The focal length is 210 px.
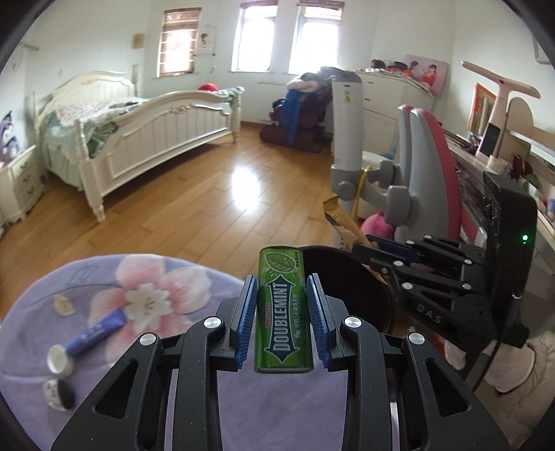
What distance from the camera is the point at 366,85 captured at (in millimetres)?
1585

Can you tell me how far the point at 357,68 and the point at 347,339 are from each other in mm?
3136

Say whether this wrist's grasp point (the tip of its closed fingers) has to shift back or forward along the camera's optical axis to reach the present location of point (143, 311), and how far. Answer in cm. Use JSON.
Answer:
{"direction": "forward", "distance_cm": 6.0}

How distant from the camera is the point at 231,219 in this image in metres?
1.24

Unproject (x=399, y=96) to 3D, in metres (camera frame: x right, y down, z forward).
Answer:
(1.040, -1.164, 1.358)

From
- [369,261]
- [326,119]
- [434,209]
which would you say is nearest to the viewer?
[369,261]

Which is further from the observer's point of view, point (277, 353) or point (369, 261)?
point (369, 261)

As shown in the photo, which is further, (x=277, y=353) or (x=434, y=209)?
(x=434, y=209)

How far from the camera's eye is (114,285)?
204 mm

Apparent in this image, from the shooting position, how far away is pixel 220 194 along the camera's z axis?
4.703 ft

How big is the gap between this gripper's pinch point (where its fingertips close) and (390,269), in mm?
85

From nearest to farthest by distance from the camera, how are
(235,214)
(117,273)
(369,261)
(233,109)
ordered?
(369,261), (117,273), (235,214), (233,109)

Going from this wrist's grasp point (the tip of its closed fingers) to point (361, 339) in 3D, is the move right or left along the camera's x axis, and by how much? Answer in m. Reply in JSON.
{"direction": "right", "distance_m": 0.030}

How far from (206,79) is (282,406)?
4030mm

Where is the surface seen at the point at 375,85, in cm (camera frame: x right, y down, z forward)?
(89.7, -136.2, 151.3)

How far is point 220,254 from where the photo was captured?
1009 mm

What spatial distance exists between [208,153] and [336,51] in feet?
7.33

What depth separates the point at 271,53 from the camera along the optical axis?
7.796ft

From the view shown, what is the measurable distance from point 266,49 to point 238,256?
319.9 centimetres

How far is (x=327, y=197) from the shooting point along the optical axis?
5.227 ft

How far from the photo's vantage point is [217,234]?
1.12 meters

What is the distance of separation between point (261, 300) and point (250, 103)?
350.2 centimetres

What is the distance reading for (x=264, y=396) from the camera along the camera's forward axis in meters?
0.15

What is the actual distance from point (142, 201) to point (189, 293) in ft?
4.50

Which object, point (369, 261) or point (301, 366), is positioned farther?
point (369, 261)

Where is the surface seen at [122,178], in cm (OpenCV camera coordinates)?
(-108.7, -37.4, 117.1)

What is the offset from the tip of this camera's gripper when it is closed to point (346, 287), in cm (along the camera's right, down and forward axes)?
(15.7, 9.3, 33.8)
